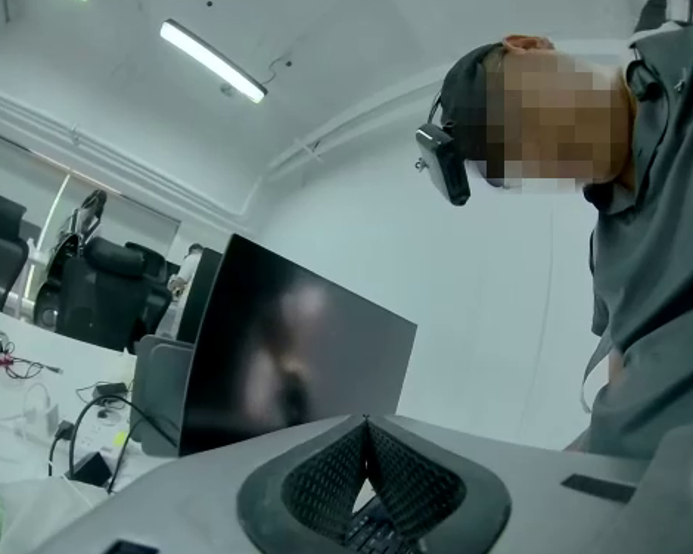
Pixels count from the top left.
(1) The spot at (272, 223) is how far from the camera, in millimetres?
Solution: 2970 mm
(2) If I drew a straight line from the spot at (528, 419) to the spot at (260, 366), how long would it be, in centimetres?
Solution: 96.7 cm
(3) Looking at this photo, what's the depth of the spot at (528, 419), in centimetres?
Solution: 59.3 cm
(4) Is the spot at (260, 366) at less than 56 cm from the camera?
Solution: yep
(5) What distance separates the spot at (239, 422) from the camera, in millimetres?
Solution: 296 mm
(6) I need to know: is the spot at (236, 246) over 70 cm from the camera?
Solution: nope
